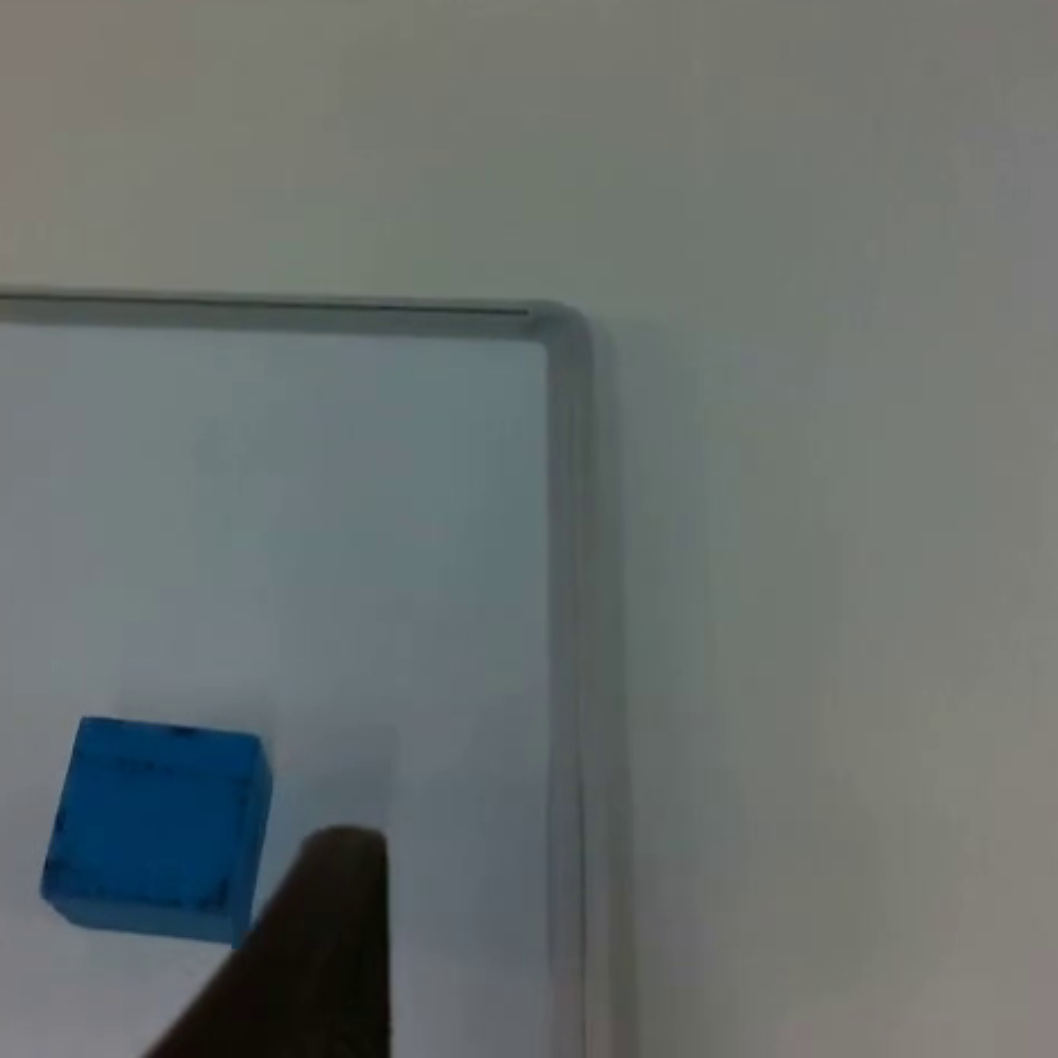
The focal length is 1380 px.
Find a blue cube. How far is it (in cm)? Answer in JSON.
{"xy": [160, 820], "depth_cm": 37.1}
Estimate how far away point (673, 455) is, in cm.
48.9
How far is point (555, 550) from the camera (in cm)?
46.8
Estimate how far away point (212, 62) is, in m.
0.579
